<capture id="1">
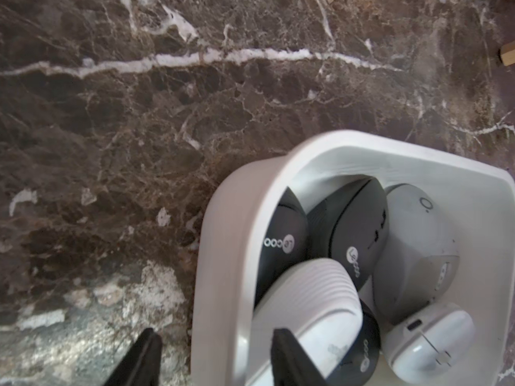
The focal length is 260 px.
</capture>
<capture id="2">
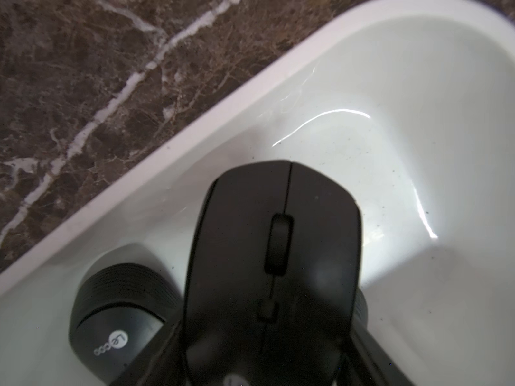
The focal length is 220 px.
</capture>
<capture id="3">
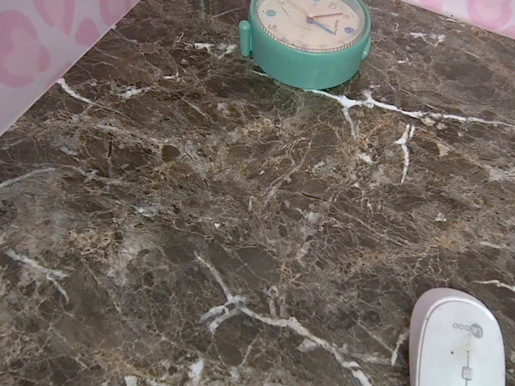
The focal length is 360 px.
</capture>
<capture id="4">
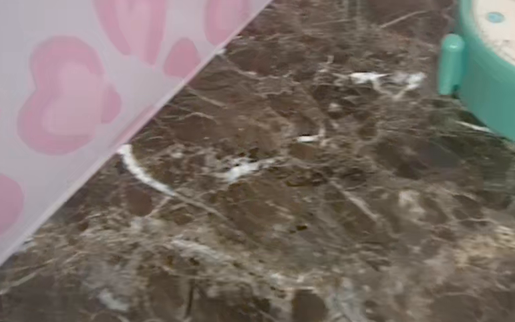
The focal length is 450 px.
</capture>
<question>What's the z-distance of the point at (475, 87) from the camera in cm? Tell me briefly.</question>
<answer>About 21.3 centimetres.</answer>
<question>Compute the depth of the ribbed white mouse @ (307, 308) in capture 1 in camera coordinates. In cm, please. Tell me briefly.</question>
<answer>Roughly 11.9 centimetres.</answer>
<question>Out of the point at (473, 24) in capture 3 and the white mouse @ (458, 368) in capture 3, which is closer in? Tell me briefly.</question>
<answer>The white mouse @ (458, 368) in capture 3 is closer to the camera.</answer>
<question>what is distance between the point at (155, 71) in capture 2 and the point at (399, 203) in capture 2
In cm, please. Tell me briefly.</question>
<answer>I'd say 15.9 centimetres.</answer>
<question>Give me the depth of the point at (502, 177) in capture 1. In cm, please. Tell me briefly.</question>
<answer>It's 18.4 centimetres away.</answer>
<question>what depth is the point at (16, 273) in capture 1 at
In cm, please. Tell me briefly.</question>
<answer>I'd say 9.5 centimetres.</answer>
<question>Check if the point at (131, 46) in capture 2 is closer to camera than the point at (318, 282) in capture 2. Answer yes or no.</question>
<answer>No</answer>
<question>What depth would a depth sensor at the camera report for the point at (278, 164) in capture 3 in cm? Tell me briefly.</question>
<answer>Close to 32.2 centimetres.</answer>
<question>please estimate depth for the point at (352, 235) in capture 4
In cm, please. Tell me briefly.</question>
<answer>About 19.5 centimetres from the camera.</answer>
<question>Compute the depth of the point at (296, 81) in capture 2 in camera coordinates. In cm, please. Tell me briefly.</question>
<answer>About 11.9 centimetres.</answer>
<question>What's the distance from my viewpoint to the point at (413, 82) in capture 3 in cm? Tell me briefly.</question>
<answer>Estimated at 38.2 centimetres.</answer>
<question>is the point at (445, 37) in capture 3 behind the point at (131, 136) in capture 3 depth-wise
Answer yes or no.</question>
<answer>Yes</answer>
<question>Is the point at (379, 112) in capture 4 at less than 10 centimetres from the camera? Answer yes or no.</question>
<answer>No</answer>
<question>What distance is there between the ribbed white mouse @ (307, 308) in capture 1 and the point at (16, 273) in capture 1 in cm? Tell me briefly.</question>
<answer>Roughly 12.5 centimetres in a straight line.</answer>
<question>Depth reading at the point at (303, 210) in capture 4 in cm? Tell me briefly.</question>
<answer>Its depth is about 20.8 centimetres.</answer>
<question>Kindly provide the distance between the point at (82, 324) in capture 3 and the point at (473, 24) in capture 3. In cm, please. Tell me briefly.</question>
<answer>About 53.2 centimetres.</answer>
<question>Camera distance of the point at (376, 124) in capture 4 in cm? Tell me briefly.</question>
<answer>Around 23.2 centimetres.</answer>
